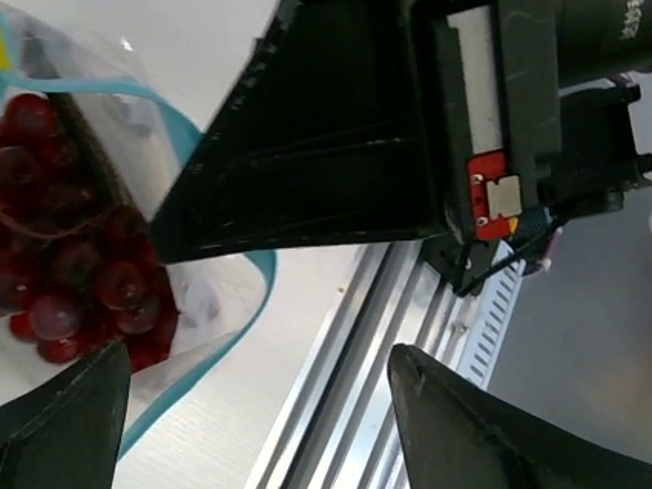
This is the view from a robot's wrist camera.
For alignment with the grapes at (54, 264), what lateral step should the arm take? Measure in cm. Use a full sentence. Measured sideways from the fingers, the position of the grapes at (54, 264) is 8.3cm left.
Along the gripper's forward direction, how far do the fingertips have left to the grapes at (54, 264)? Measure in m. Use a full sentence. Ignoring sideways offset, the grapes at (54, 264) is ahead of the fingertips along the gripper's axis by 0.075m.
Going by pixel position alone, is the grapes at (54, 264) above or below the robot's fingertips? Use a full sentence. In the image, the grapes at (54, 264) is above the robot's fingertips.
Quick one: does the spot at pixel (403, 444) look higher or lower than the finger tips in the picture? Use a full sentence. In the picture, the spot at pixel (403, 444) appears lower than the finger tips.
